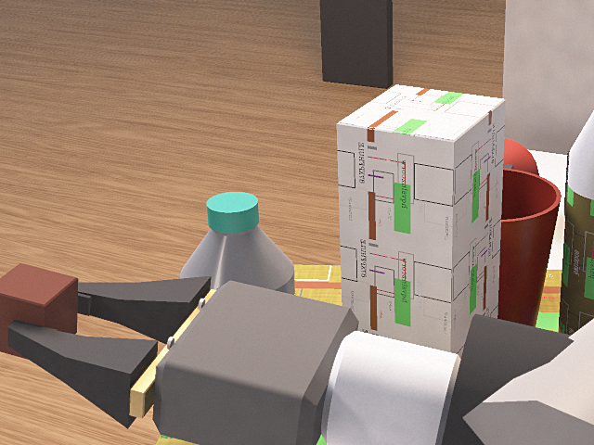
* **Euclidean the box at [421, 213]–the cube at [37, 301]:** 249 mm
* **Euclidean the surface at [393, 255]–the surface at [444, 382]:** 236 mm
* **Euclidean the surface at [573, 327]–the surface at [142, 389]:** 411 mm
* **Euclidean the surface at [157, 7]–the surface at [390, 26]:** 1678 mm
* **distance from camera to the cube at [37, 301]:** 447 mm
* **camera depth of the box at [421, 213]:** 623 mm
